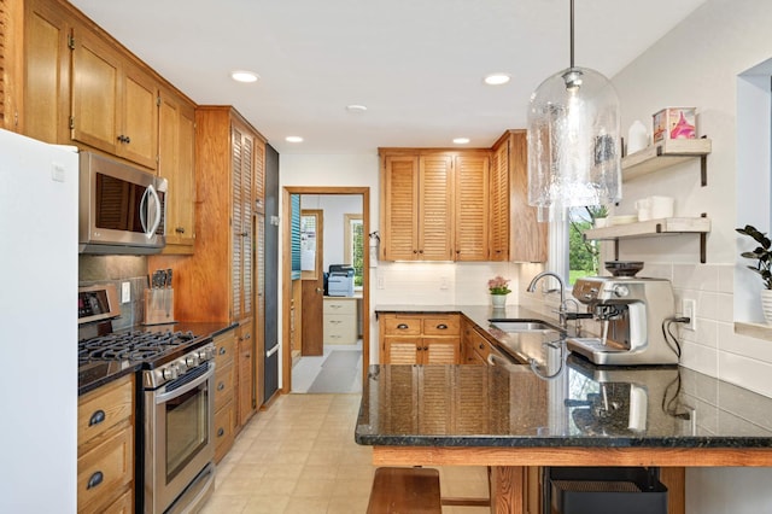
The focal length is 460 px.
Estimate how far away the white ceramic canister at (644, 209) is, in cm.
201.2
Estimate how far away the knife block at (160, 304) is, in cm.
299.4
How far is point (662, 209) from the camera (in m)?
1.96
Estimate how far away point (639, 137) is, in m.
2.09
